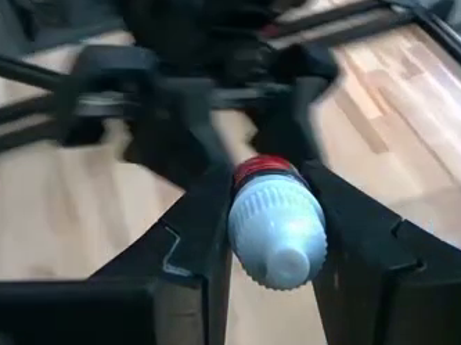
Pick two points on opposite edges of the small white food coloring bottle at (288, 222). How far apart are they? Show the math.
Real size ≈ 1.6 cm
Opposite edges: (229, 222), (324, 222)
Size in pixels = 324 − 229 = 95 px
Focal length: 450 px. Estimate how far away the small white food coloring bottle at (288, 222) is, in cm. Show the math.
Distance = focal length × real size ÷ size in pixels = 450 × 1.6 ÷ 95 = 7.6 cm
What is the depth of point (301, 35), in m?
0.736
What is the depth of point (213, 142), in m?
0.209
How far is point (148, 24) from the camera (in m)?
0.261
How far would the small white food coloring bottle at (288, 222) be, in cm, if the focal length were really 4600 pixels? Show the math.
Distance = focal length × real size ÷ size in pixels = 4600 × 1.6 ÷ 95 = 77.5 cm
